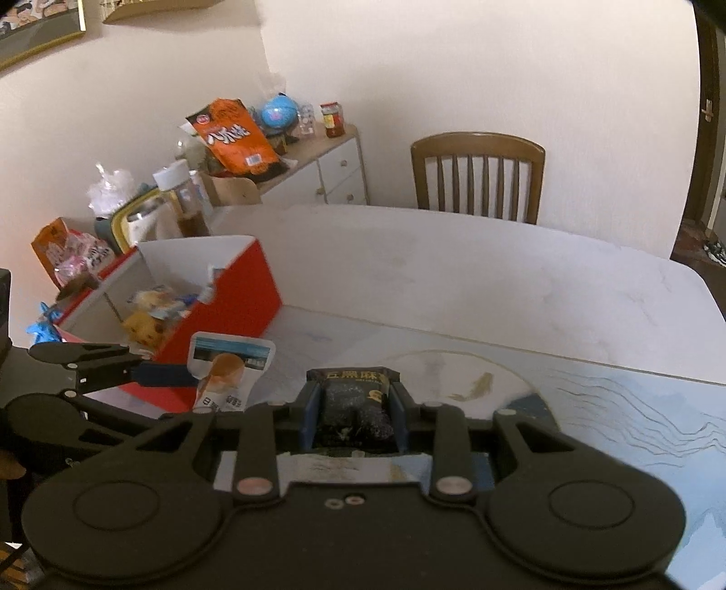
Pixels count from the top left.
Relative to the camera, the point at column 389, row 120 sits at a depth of 1030 mm.
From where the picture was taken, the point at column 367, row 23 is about 803 mm away.
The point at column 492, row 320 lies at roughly 368 mm from the camera.
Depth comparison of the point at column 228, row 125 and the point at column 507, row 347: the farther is the point at column 228, row 125.
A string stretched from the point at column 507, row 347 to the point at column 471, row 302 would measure 84 mm.
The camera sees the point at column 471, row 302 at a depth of 397 mm.
